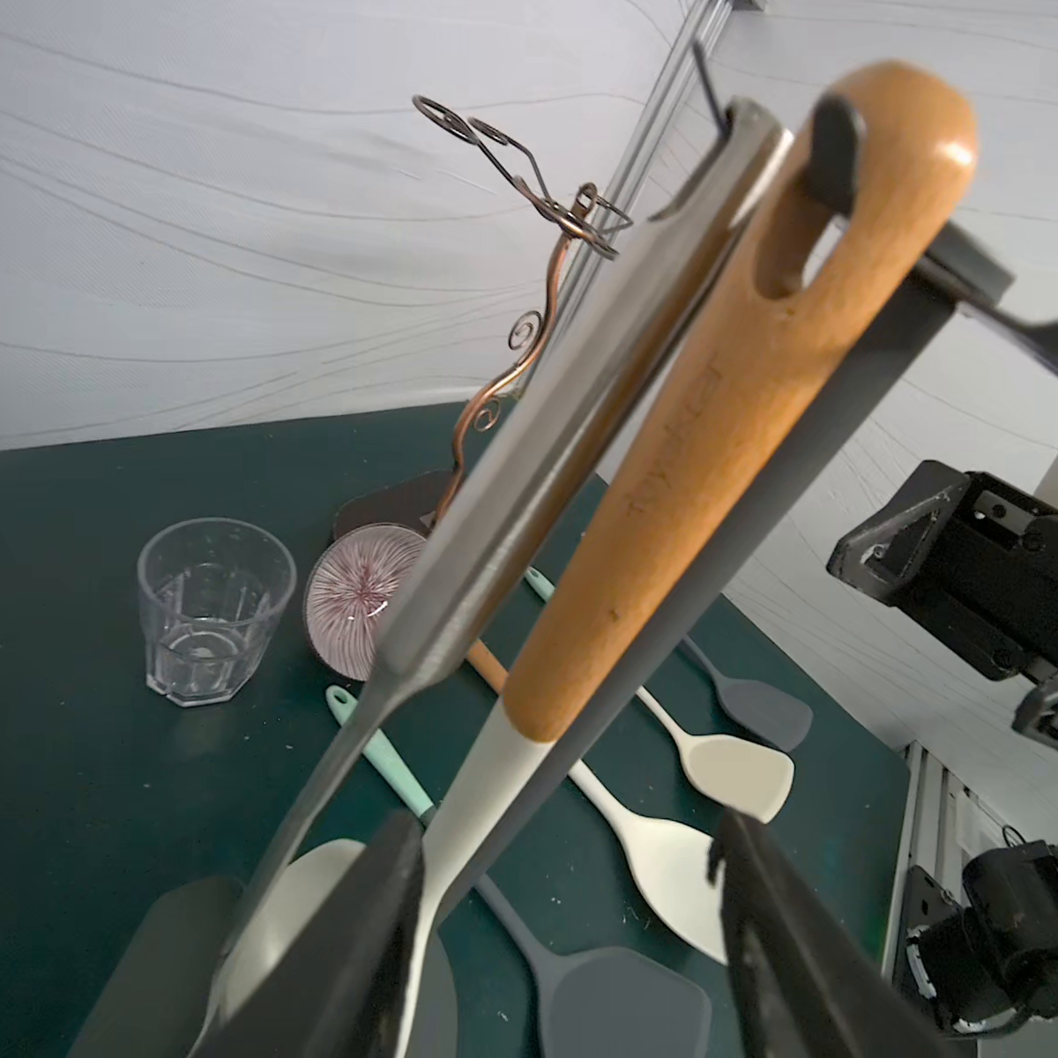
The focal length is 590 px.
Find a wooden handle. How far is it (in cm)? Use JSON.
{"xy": [772, 336], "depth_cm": 7.9}
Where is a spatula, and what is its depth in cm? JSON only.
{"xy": [625, 1008], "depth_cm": 36.2}
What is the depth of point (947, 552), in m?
0.26
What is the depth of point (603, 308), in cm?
10.6
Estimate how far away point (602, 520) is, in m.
0.10
